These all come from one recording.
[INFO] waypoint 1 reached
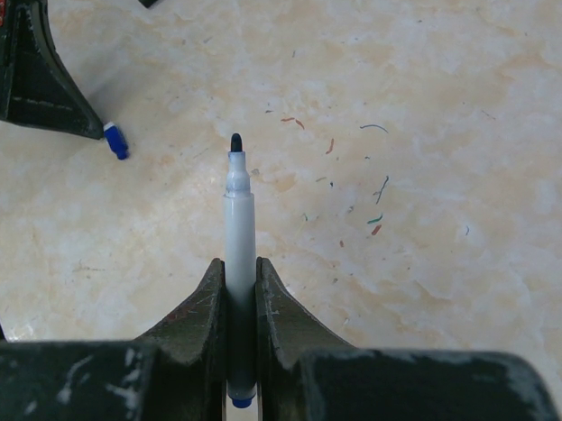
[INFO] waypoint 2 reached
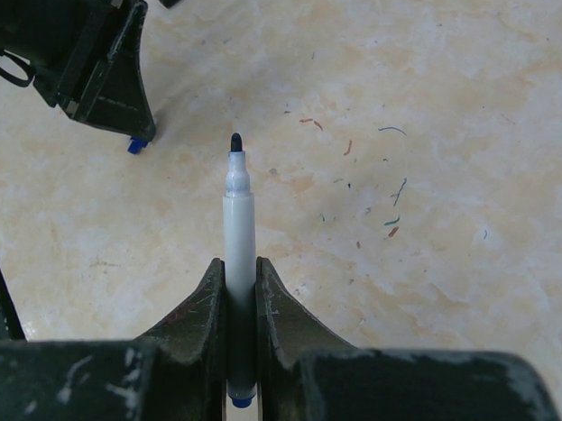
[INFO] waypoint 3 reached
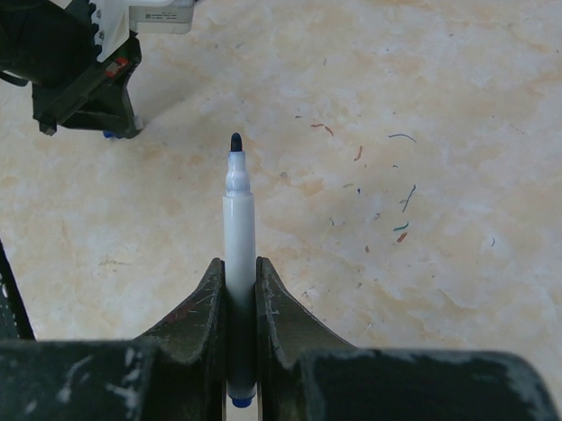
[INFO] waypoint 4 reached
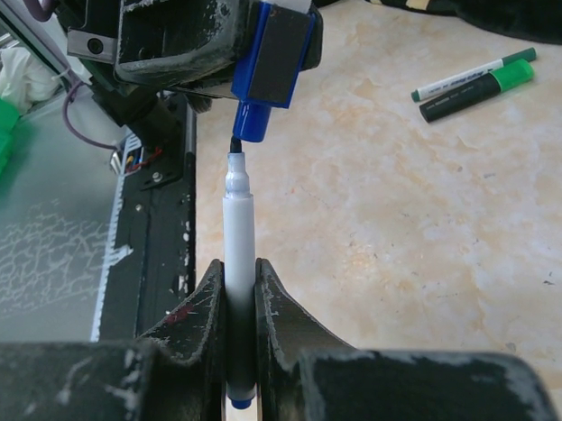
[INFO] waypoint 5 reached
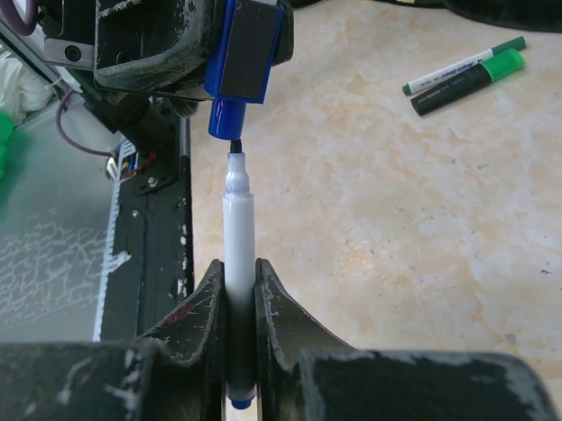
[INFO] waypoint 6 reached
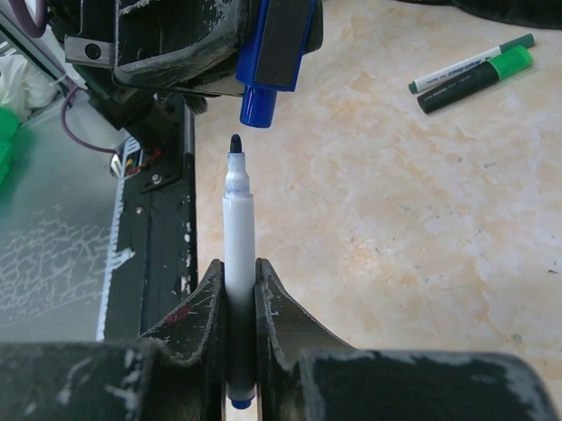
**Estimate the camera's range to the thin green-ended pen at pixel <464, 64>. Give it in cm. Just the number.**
42.3

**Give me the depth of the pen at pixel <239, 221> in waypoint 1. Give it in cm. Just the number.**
10.8

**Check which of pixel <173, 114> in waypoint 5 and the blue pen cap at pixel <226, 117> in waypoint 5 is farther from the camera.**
pixel <173, 114> in waypoint 5

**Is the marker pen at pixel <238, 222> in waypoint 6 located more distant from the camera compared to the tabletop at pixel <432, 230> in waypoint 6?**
no

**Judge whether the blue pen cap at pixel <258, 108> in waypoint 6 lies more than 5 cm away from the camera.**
yes

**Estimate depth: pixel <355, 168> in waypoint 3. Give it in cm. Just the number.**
32.9

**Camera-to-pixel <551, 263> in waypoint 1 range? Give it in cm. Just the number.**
27.2

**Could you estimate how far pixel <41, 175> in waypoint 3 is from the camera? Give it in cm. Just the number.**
38.8

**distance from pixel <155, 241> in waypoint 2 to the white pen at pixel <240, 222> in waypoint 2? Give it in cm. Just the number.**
24.7

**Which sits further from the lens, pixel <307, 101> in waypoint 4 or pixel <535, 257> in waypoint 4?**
pixel <307, 101> in waypoint 4

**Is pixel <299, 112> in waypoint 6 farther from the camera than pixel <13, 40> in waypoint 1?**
yes

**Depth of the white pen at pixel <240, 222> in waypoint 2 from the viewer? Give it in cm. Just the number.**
10.9

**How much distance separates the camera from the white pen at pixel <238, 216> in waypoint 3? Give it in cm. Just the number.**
10.8

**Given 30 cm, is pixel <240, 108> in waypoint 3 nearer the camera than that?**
no

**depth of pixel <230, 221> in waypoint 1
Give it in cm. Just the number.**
10.8

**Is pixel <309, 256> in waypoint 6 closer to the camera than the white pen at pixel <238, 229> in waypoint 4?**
no

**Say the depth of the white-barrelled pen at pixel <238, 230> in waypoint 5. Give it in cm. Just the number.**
10.8

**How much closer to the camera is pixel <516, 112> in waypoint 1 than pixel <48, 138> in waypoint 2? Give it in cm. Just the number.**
8.6

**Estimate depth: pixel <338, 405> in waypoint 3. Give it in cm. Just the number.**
3.2

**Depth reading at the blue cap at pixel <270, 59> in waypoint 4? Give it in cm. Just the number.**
9.3

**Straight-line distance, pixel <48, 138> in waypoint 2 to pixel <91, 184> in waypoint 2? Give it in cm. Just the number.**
8.5

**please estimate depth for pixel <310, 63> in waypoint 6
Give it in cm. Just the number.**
54.8

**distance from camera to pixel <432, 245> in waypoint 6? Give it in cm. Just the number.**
34.6

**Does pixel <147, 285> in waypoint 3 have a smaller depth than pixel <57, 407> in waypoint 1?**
no

